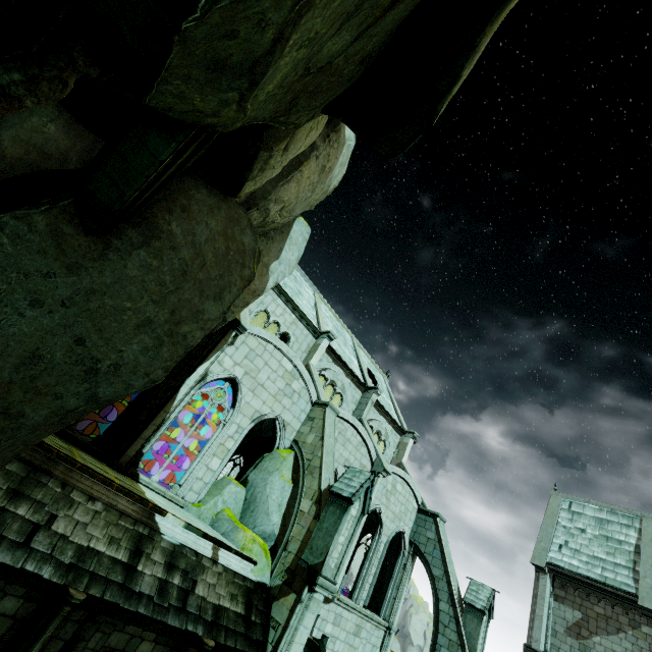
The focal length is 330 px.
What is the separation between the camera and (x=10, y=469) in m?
6.76

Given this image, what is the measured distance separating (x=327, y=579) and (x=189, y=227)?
10.6 meters

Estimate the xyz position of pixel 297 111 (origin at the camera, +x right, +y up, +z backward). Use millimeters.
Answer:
(-343, 2625, -3990)

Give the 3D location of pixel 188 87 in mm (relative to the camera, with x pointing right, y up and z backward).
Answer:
(-1095, 1909, -2605)

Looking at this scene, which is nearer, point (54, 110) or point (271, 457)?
point (54, 110)

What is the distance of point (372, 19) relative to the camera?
2795 mm

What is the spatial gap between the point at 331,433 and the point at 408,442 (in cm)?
1325

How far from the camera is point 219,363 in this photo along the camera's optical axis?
43.2 ft

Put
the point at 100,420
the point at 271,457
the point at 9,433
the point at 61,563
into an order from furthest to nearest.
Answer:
the point at 100,420, the point at 271,457, the point at 61,563, the point at 9,433

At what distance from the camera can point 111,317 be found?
4984 millimetres

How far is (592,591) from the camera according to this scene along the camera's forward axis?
18.0 m

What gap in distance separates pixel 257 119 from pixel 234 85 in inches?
54.5

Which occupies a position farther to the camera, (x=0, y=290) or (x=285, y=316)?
(x=285, y=316)

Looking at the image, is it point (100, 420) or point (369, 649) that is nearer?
point (369, 649)

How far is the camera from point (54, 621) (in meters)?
6.21

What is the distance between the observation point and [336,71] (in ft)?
11.3

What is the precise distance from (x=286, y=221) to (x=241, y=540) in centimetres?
1053

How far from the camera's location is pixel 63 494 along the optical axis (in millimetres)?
7297

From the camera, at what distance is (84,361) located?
16.3 feet

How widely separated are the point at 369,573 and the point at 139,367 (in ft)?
60.1

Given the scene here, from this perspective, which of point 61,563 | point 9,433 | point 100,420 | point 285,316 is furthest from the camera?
point 100,420

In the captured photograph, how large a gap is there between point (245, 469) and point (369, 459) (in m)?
16.6

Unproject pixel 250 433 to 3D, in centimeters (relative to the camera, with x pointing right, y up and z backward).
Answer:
(-673, -953, -2891)
